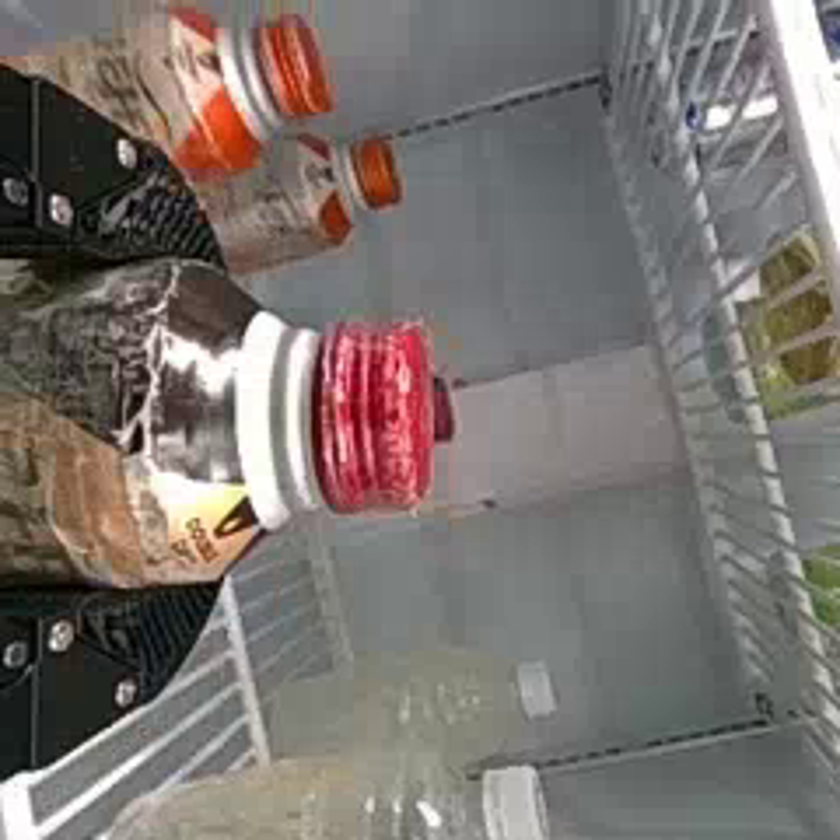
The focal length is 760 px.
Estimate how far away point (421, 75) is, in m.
0.488
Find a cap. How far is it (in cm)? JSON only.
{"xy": [505, 799], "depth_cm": 26.2}
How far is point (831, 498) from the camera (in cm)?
54.0
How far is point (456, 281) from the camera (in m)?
0.572
